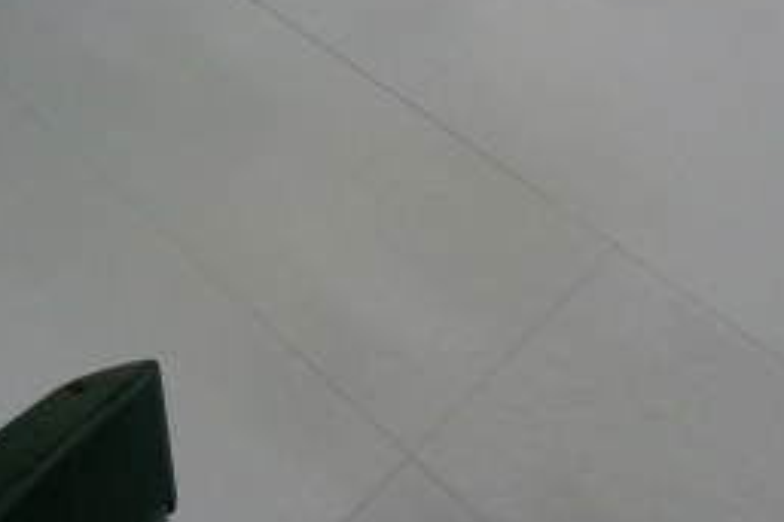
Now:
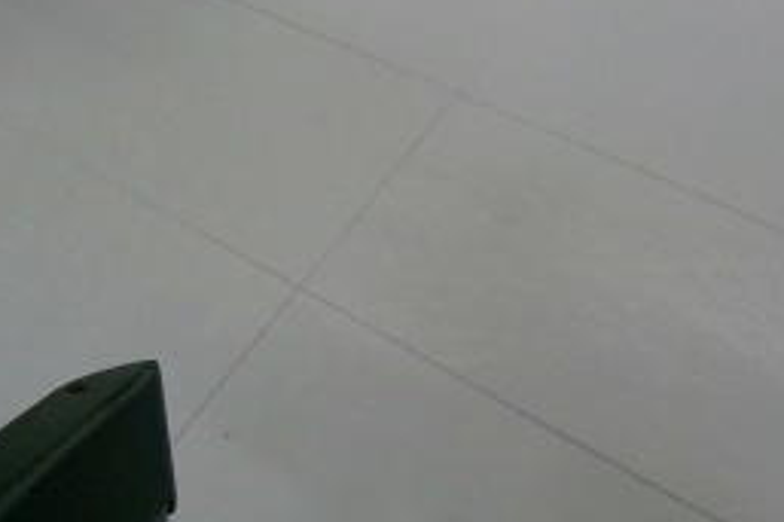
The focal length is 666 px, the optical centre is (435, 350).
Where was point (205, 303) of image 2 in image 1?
[302, 451]
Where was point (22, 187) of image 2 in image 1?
[122, 265]
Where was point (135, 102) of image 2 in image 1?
[257, 185]
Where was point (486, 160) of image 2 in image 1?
[637, 333]
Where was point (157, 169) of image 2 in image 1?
[269, 272]
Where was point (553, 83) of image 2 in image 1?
[723, 252]
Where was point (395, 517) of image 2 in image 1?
out of view
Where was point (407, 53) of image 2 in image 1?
[561, 182]
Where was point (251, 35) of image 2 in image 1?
[392, 127]
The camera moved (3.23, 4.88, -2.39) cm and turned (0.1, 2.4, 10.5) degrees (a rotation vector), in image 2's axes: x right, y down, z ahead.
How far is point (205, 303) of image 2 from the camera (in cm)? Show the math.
Same point in image 1: (302, 451)
Lens distortion: small
Without the rotation = (302, 451) rotated by (-0.1, -2.4, -10.5) degrees = (294, 478)
Parallax in y = 478 - 303 = 175 px
Pixels from centre = 478 - 350 = 128 px
Depth = (focal length * move down - pixels from centre * move ahead) / parallax = (666 * 4.88 - 128 * (-2.39)) / 175 = (3250.08 - (-305.92)) / 175 = 3556 / 175 = 20.3 cm
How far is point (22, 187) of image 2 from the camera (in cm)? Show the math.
Same point in image 1: (122, 265)
Lens distortion: small
Without the rotation = (122, 265) rotated by (-0.1, -2.4, -10.5) degrees = (77, 327)
Parallax in y = 327 - 187 = 140 px
Pixels from centre = 327 - 350 = -23 px
Depth = (focal length * move down - pixels from centre * move ahead) / parallax = (666 * 4.88 - (-23) * (-2.39)) / 140 = (3250.08 - 54.97) / 140 = 3195.11 / 140 = 22.8 cm
